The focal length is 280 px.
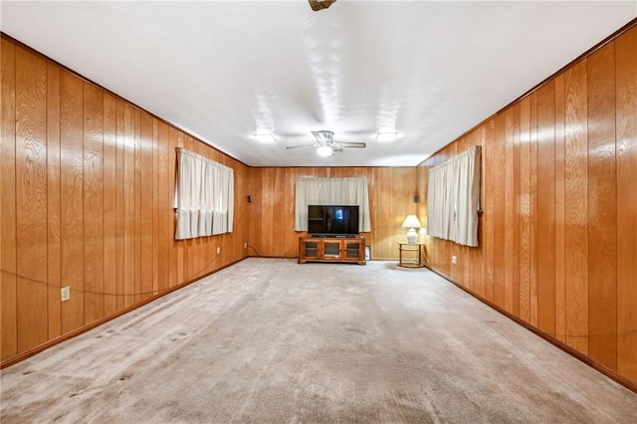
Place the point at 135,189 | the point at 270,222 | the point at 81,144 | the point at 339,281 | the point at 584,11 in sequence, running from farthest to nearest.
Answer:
the point at 270,222
the point at 339,281
the point at 135,189
the point at 81,144
the point at 584,11

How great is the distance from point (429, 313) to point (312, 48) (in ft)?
10.0

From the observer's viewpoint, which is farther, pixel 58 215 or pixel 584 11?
pixel 58 215

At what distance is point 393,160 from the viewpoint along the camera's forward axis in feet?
21.6

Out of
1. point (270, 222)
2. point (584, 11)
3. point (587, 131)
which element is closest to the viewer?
point (584, 11)

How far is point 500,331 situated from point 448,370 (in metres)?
1.10

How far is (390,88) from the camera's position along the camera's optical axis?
2.83 metres

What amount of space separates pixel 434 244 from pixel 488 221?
86.7 inches

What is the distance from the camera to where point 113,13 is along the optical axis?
1.83 m

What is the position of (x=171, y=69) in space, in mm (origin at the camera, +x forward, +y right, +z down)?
(2516, -1316, -1281)

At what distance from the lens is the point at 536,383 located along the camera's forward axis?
193cm

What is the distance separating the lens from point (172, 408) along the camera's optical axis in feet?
5.47

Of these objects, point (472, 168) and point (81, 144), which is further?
point (472, 168)

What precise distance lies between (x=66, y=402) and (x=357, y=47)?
3.09m

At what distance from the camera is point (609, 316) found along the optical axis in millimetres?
2008

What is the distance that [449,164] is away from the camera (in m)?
4.86

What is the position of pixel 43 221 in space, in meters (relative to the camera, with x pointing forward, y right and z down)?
(2.33, -2.29, 0.08)

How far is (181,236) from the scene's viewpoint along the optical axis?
427 centimetres

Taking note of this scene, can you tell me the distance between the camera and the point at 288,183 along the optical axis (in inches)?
297

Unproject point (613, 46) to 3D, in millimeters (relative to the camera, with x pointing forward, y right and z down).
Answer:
(1991, 2095, -1176)

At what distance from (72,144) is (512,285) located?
4.73m

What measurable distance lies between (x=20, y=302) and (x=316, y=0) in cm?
297

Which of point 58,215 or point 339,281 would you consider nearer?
point 58,215
